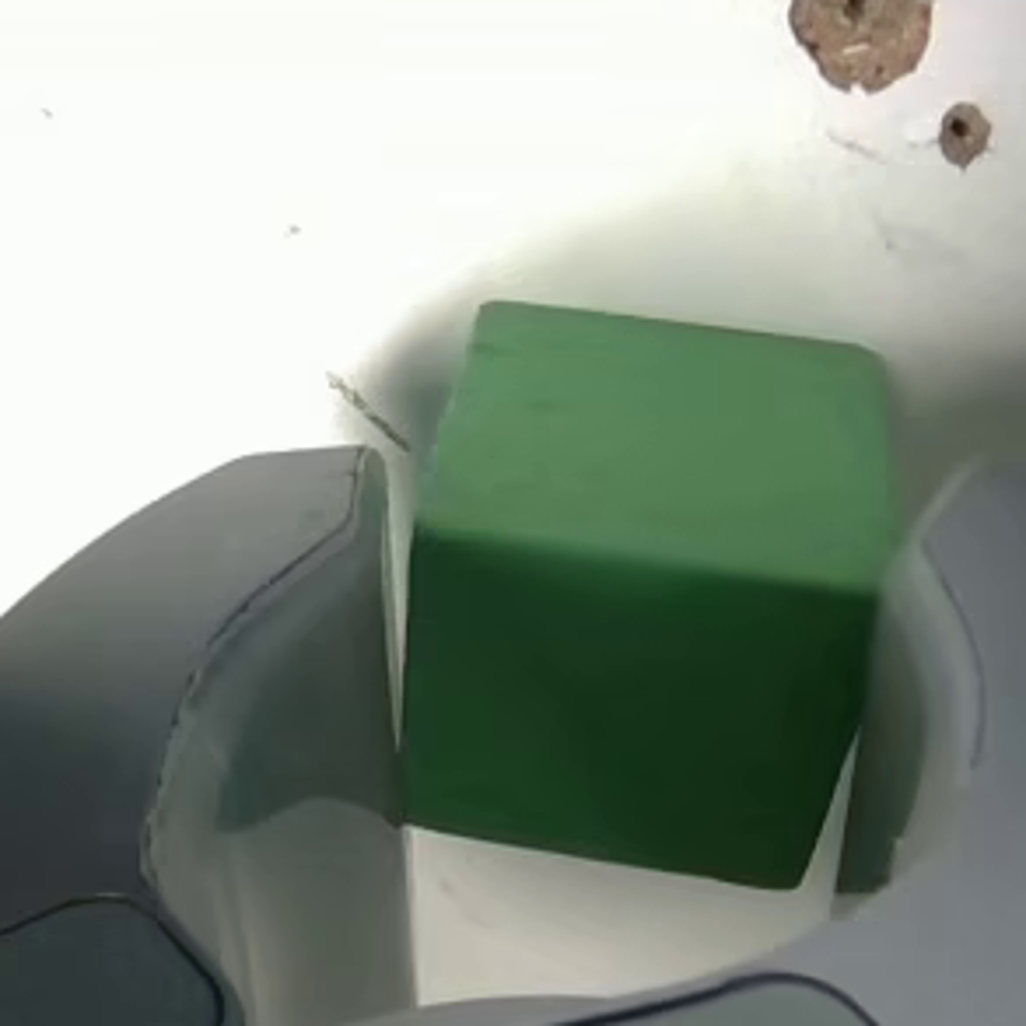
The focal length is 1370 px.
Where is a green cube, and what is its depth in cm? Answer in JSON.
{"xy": [656, 498], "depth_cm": 11.3}
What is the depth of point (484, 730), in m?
0.119
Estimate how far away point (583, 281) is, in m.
0.140
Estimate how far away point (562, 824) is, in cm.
12.2
